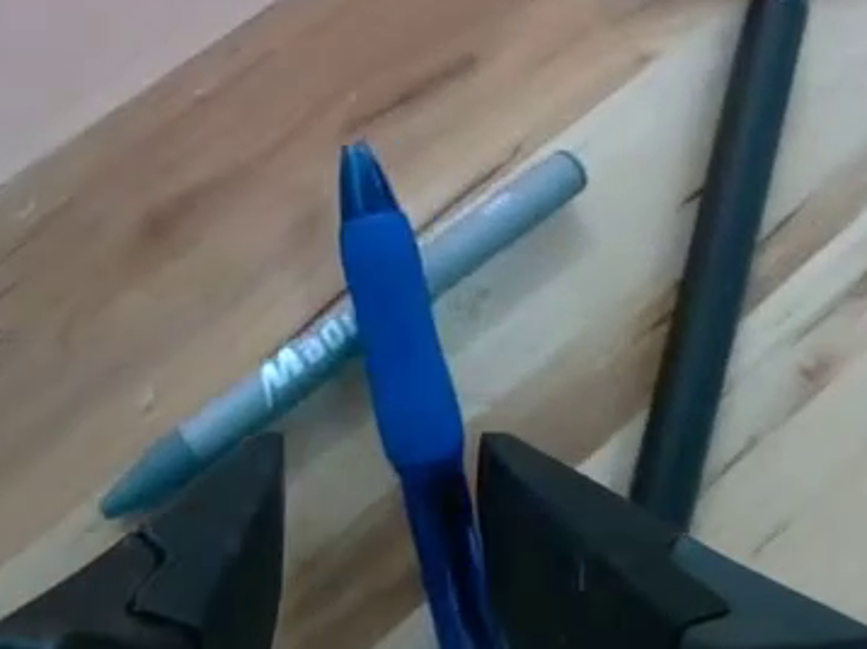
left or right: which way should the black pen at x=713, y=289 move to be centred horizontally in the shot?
Left

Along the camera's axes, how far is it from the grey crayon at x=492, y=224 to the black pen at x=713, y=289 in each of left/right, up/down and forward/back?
Right 3.6cm; down 1.0cm; forward 0.2cm

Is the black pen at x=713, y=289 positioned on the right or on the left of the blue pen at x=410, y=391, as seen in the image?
Right

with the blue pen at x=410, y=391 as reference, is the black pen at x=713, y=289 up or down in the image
Up

